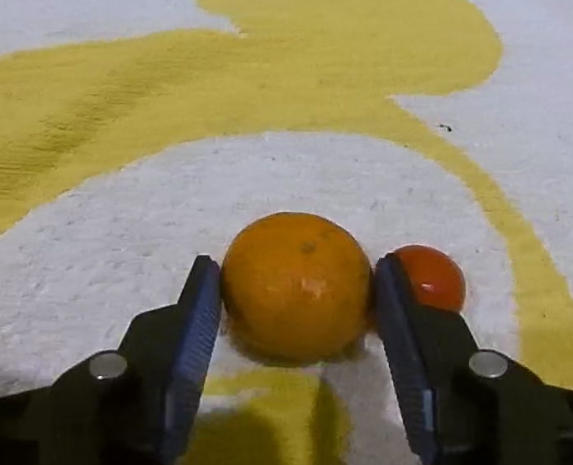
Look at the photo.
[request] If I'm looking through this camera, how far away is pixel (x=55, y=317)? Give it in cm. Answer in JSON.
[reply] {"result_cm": 12.9}
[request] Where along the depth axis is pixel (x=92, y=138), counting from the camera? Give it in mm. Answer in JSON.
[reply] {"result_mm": 160}
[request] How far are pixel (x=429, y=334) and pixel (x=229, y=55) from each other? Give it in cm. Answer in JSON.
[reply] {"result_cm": 14.1}
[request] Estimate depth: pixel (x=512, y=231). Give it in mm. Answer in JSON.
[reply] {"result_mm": 166}
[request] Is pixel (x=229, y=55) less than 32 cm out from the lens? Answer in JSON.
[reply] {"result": true}
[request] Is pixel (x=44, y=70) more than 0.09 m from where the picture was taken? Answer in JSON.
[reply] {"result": true}
